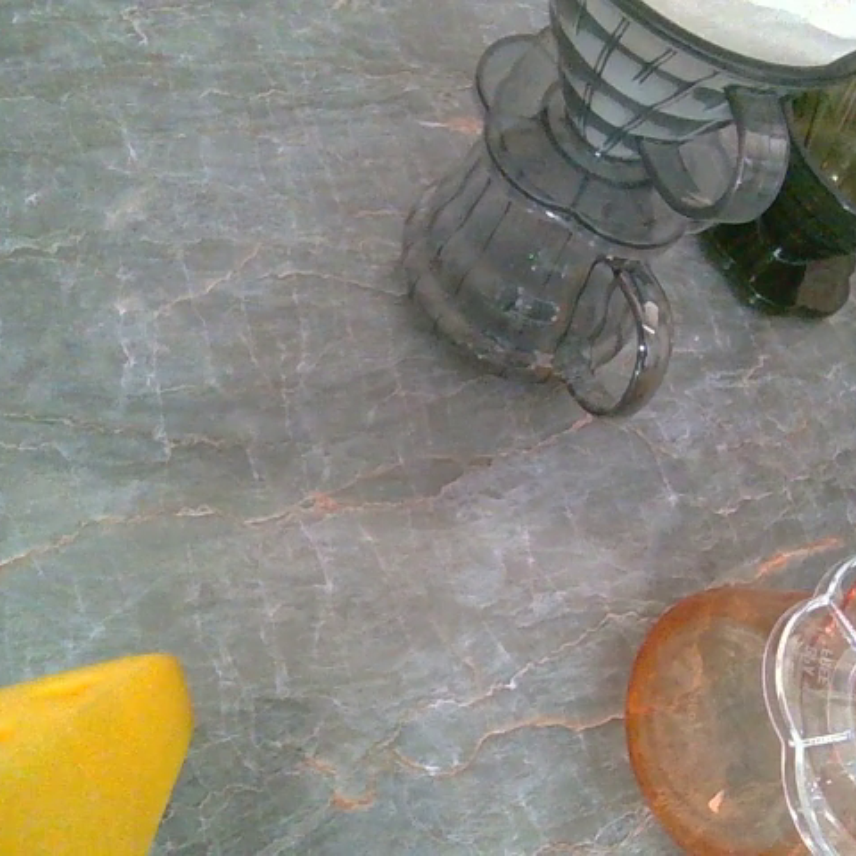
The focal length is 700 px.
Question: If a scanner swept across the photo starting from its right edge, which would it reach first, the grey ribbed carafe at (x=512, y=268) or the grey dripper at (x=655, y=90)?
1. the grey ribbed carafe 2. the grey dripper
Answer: 2.

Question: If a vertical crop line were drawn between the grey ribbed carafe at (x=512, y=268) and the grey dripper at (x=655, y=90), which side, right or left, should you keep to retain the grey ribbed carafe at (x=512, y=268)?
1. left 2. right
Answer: 1.

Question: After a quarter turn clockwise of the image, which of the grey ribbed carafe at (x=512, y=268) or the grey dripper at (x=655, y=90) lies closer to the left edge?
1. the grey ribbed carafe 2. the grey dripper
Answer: 1.

